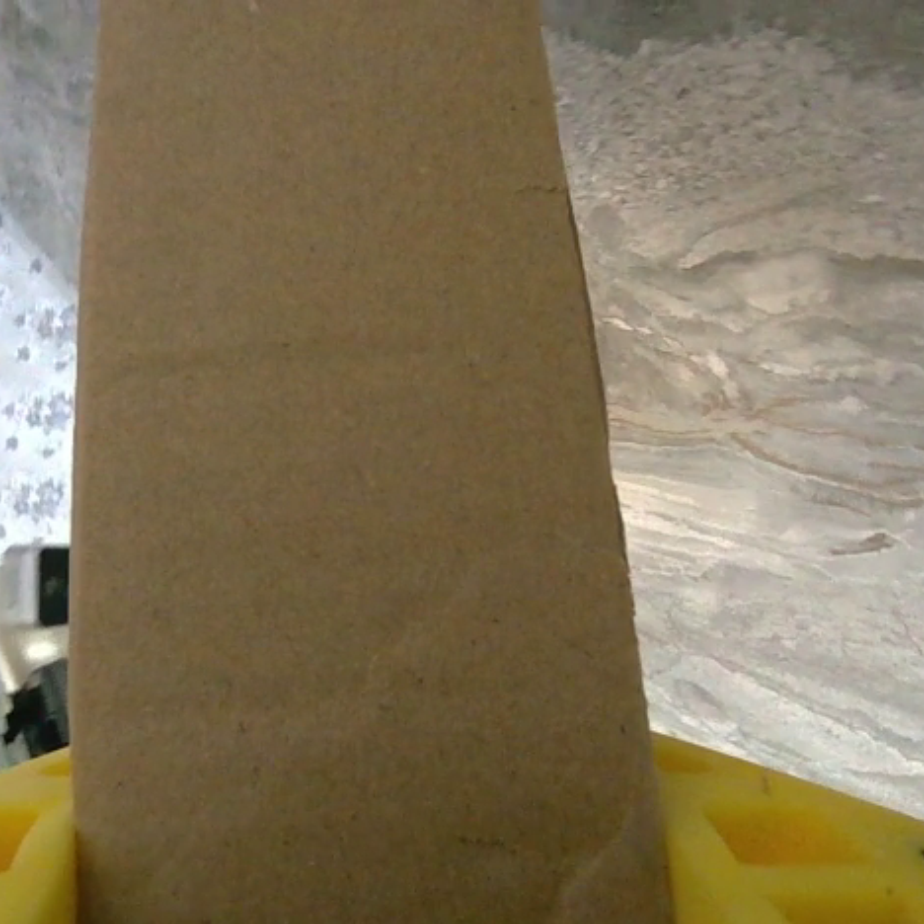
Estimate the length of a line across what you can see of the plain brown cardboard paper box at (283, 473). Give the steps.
Actual span: about 5.1 cm
Opposite edges: (76, 473), (609, 473)
Apparent span = 609 - 76 = 533 px
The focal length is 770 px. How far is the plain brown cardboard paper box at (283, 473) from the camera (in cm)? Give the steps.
Depth = focal length * actual span / apparent span = 770 * 5.1 / 533 = 7.4 cm
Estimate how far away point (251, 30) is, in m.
0.083
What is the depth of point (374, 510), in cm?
7.2
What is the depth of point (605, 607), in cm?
7.0
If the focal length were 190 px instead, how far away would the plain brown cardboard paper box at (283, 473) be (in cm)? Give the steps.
Depth = focal length * actual span / apparent span = 190 * 5.1 / 533 = 1.8 cm
